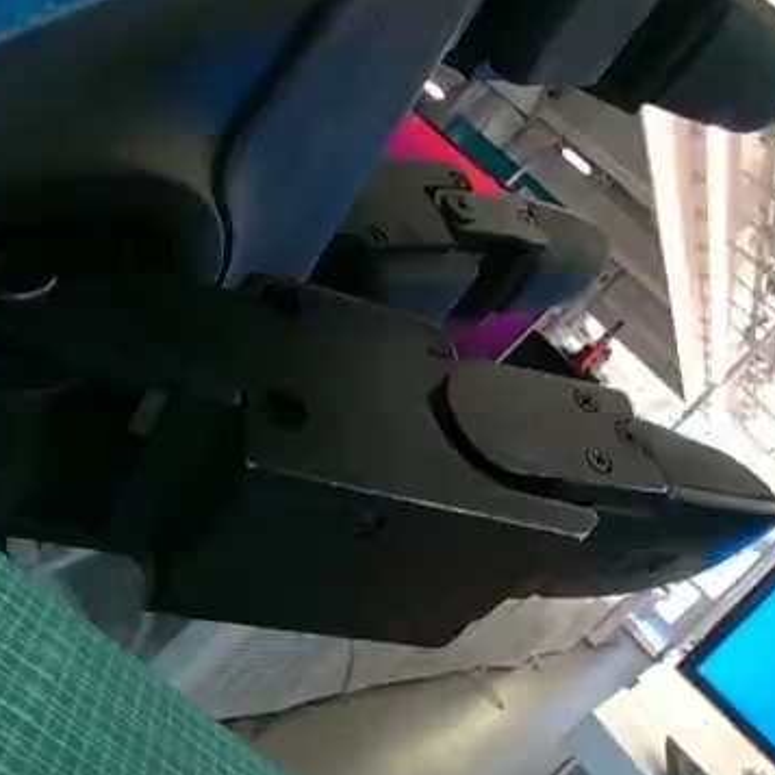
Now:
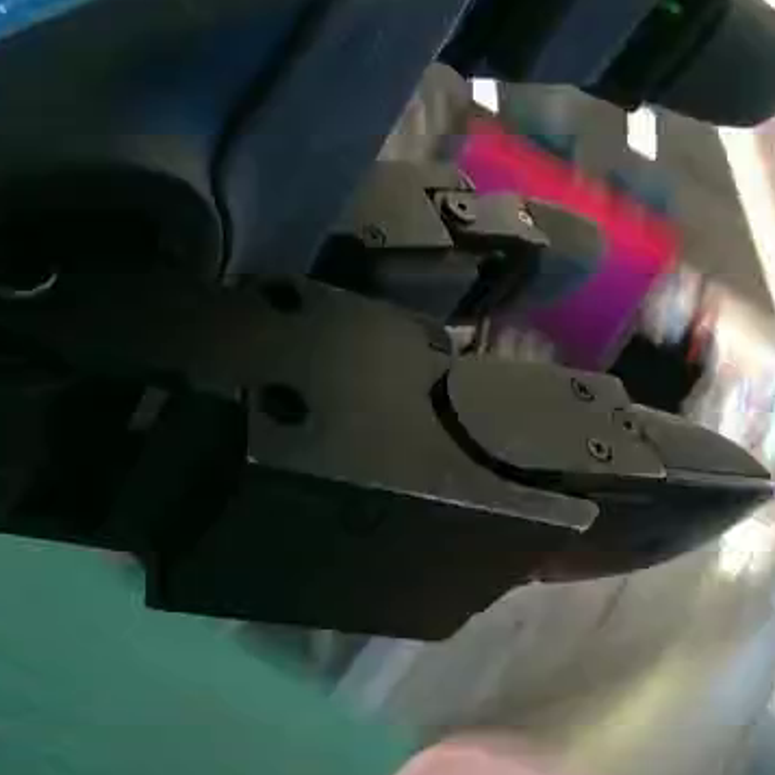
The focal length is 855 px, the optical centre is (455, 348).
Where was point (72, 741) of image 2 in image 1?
out of view
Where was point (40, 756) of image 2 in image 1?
out of view
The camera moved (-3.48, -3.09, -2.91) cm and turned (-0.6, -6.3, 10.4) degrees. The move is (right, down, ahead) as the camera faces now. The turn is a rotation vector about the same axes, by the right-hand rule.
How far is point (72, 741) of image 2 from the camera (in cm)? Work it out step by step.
In image 1: out of view, so can't triangulate
Estimated depth ≈ 31.5 cm
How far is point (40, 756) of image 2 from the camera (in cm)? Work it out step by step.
In image 1: out of view, so can't triangulate
Estimated depth ≈ 29.8 cm
